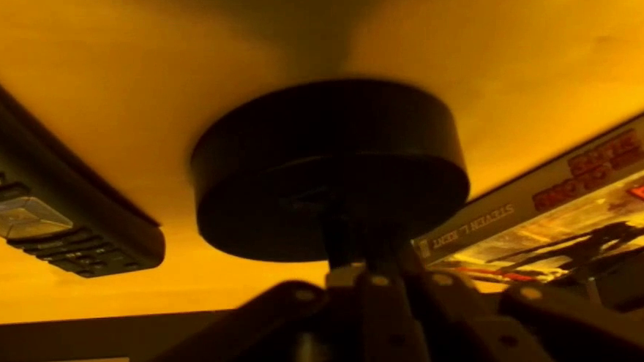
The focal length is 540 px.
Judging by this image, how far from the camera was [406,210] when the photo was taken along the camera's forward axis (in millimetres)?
232

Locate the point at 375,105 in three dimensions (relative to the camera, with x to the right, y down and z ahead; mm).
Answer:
(19, -27, 195)

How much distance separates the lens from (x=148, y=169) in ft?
0.760

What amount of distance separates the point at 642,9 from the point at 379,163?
0.096 metres

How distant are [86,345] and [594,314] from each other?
2.445 metres

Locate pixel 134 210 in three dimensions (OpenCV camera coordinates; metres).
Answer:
(-0.097, 0.015, 0.269)

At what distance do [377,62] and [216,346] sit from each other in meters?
0.121

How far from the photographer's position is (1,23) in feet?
0.481

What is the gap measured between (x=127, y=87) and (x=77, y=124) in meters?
0.032

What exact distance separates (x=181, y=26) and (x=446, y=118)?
109 millimetres

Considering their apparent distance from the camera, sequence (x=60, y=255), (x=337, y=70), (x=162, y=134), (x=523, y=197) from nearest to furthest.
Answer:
(x=337, y=70) < (x=162, y=134) < (x=60, y=255) < (x=523, y=197)

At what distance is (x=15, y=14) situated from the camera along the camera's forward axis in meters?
0.145

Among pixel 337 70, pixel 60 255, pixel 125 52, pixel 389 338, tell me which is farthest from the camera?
pixel 60 255

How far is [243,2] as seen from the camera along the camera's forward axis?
15.4 cm

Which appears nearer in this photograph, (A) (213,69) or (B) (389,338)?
(B) (389,338)

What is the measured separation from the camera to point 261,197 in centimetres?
20.3

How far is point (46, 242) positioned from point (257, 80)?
0.388 feet

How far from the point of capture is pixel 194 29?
16.1 centimetres

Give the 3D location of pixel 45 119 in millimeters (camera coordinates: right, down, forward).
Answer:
(-100, -22, 188)

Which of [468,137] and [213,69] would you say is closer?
[213,69]

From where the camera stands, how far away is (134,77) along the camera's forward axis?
6.93 inches

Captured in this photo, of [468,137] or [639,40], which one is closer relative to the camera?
[639,40]

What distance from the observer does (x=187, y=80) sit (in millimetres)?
181
